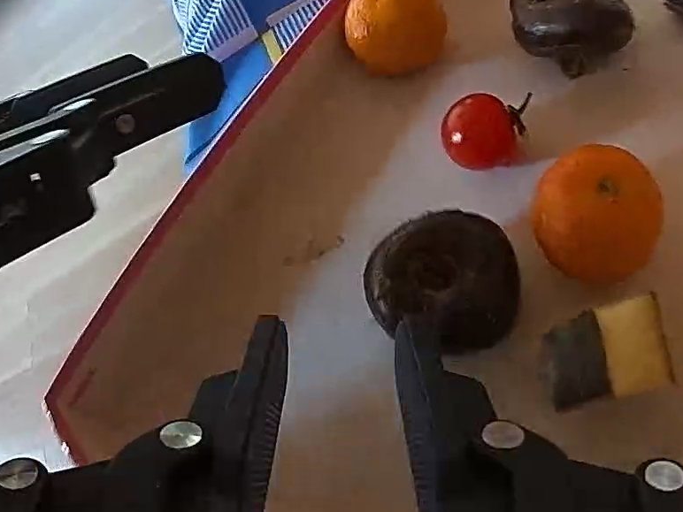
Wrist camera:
How must the red fruit at pixel (481, 129) translate in the camera frame (left/right, up/down, forward/back) to arrive where the dark brown round fruit at pixel (447, 264) is? Measure in mm. Answer: left: 16 / down: 40 / back: 24
Estimate the width of the red fruit at pixel (481, 129): is it below 10 millimetres? (yes/no) Answer: No
